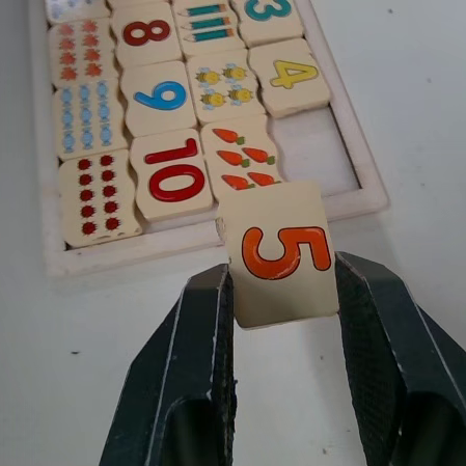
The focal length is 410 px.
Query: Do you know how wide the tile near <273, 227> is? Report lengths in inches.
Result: 1.0 in
